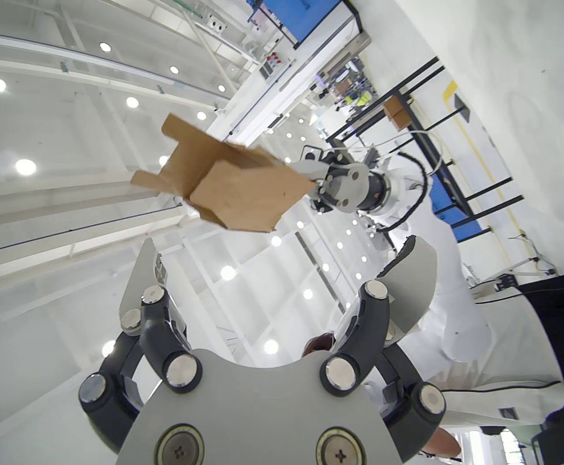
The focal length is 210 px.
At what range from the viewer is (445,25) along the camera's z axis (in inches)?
11.88

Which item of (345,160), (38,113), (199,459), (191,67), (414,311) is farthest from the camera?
(191,67)

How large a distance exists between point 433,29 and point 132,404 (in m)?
0.592

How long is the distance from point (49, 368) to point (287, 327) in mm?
3557

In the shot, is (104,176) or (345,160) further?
(104,176)

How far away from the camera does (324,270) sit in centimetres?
542.6

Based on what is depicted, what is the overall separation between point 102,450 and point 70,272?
89.80 inches

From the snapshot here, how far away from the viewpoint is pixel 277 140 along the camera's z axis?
5450 millimetres

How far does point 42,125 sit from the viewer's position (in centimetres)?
267.2

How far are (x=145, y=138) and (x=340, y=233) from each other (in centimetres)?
499.5

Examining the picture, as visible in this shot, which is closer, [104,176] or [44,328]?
[44,328]

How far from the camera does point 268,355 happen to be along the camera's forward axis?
12.770ft

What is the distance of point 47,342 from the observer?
2337 millimetres

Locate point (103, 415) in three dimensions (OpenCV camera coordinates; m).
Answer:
(-0.053, 0.055, 0.058)

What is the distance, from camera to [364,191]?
305 millimetres

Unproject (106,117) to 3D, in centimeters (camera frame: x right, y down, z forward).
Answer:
(-307.1, -200.9, 335.3)

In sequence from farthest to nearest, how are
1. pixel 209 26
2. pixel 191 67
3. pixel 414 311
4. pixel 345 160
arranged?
pixel 191 67
pixel 209 26
pixel 345 160
pixel 414 311

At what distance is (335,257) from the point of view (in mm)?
5648

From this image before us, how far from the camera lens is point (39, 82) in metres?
2.709

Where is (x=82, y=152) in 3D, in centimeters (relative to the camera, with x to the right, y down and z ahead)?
(-314.4, -125.5, 300.3)

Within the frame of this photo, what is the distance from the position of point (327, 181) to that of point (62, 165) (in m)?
4.223

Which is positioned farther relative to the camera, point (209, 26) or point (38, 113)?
point (209, 26)

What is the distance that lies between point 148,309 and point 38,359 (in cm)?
390.9
